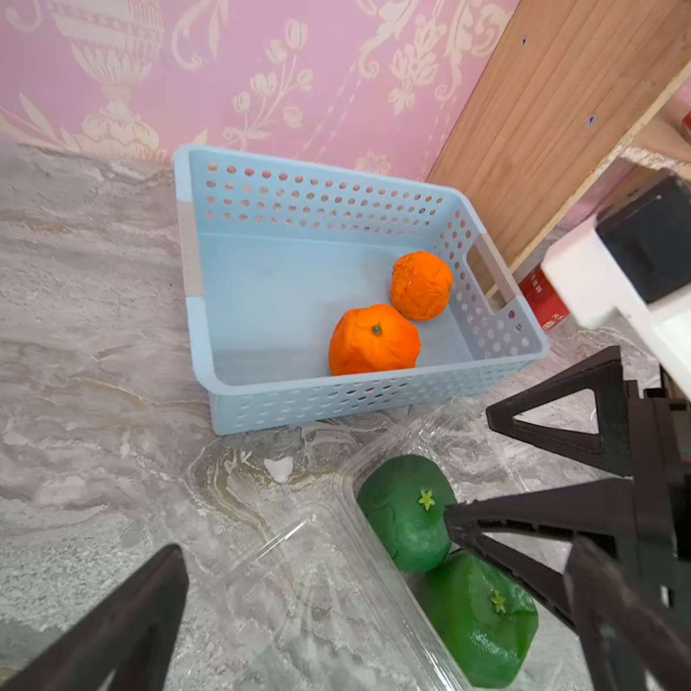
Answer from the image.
The distance separating the light-blue basket near <303, 234> from the fingertips is 35.6 centimeters.
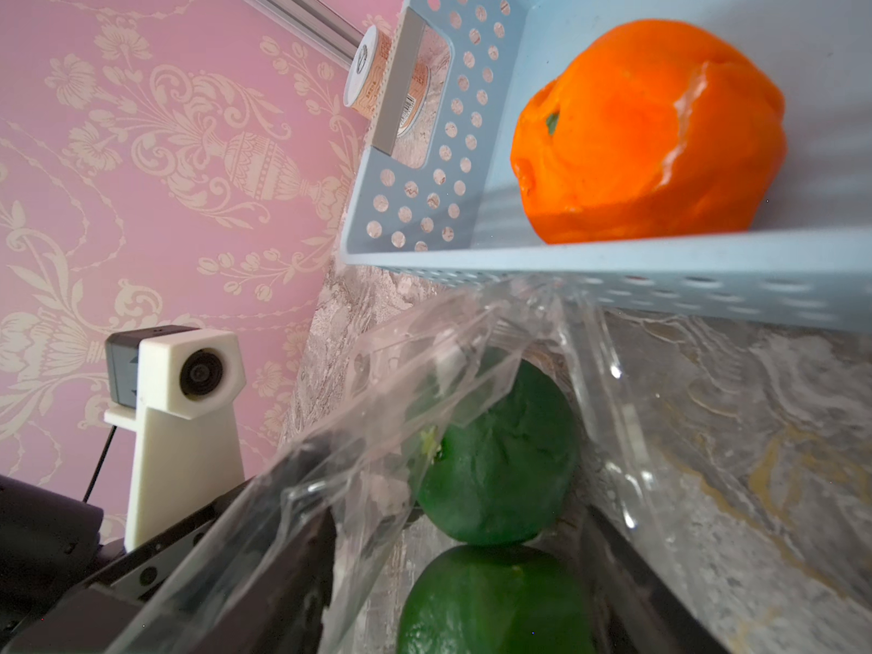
The distance separating the light-blue basket near <855, 253> from the fingertips is 9.4 centimeters.
